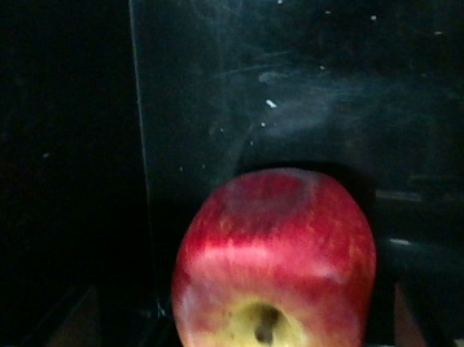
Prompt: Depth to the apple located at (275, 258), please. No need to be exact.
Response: 144 mm.

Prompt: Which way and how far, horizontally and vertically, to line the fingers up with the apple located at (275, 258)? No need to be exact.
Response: Right: 9 mm, up: 20 mm.

